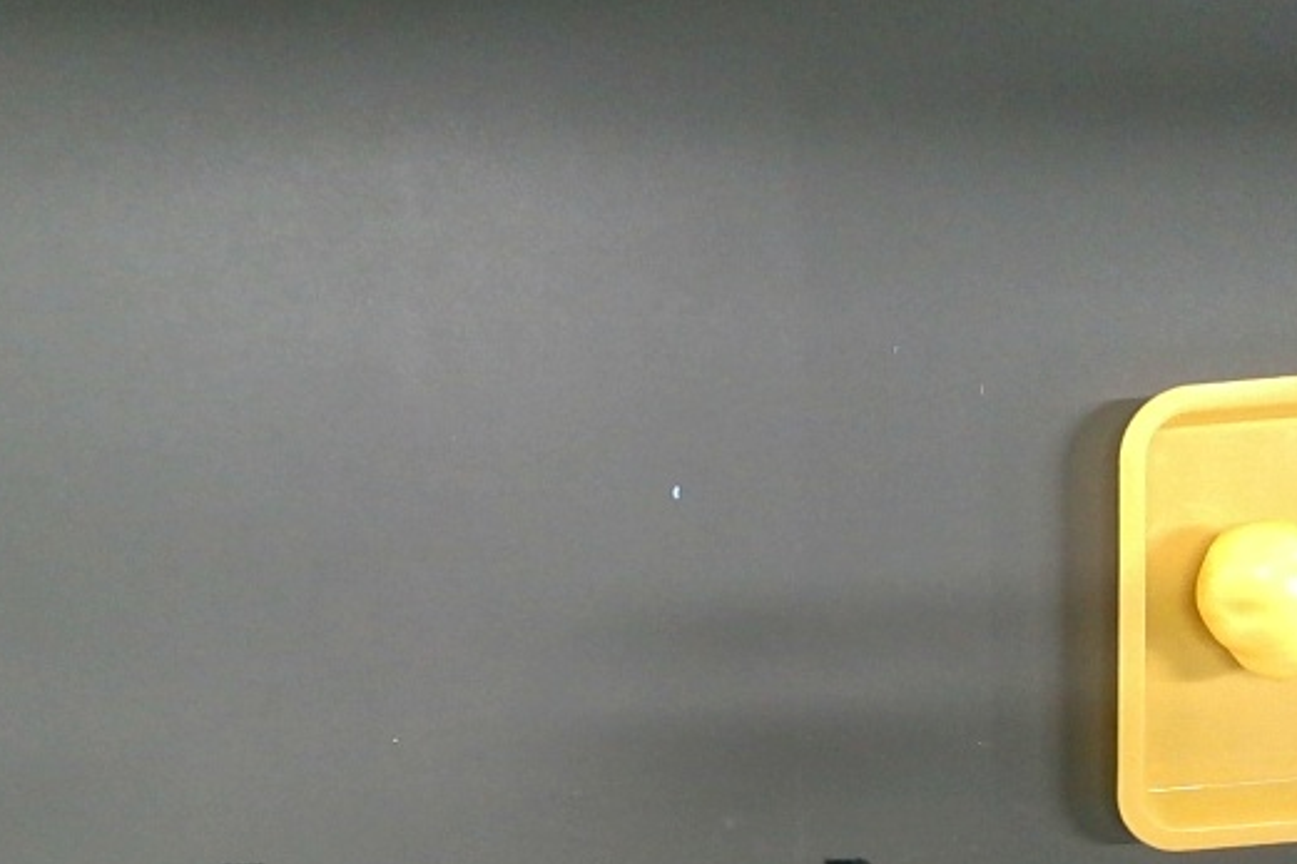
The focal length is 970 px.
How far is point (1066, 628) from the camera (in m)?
0.56
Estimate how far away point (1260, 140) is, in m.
0.51
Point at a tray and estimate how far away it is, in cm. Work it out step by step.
Position in the image: (1236, 758)
Opposite edges: (1258, 382), (1258, 842)
Size in the image = 842 − 382 = 460 px
Real size ≈ 26.2 cm
Depth = focal length × real size / size in the image = 970 × 26.2 / 460 = 55.2 cm
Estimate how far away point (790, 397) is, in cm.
53.6
